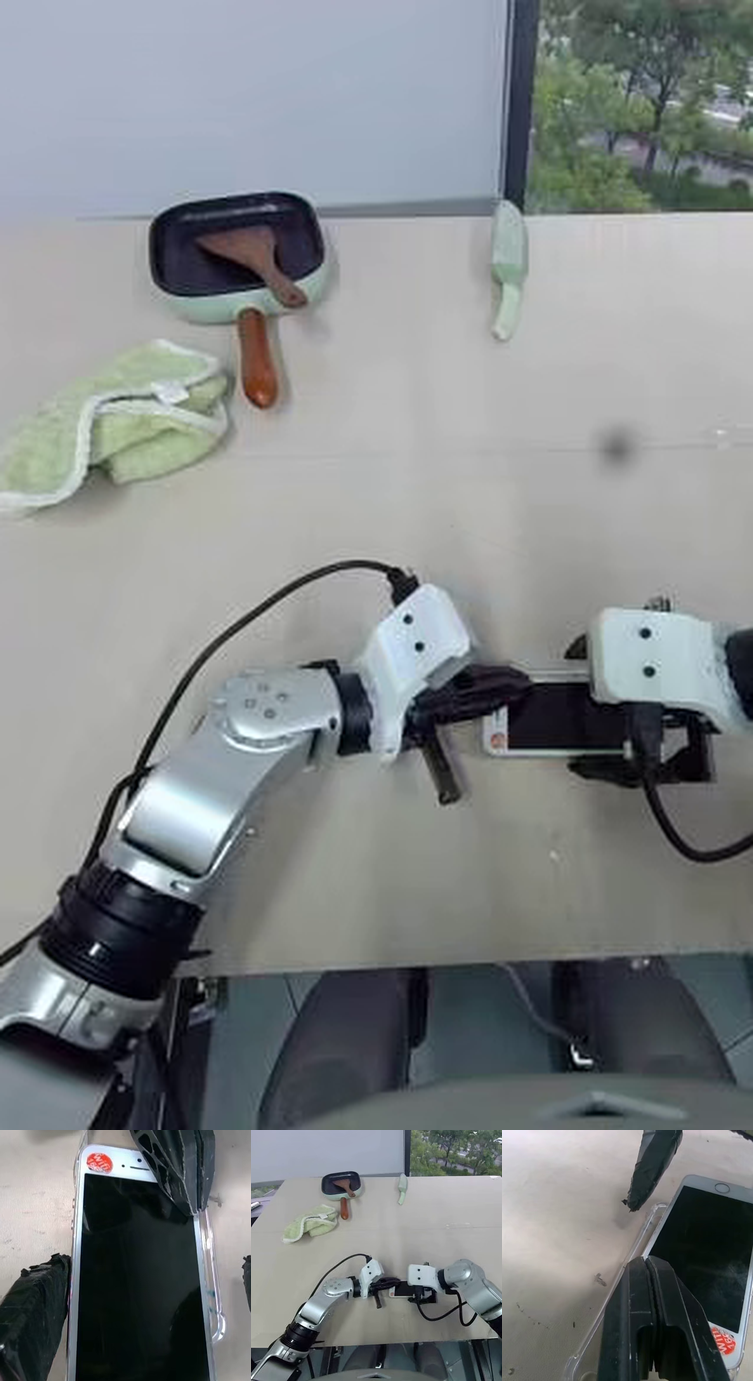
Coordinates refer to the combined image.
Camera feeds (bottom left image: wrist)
**Question:** Planning a pinch grasp: is the red sticker at [99, 1161] narrower than the 2.9 centimetres finger gap?
**Answer:** yes

**Question:** How far is the red sticker at [99, 1161] from me, looking through this camera? Measure in centimetres. Just the number.
**Answer:** 11.8

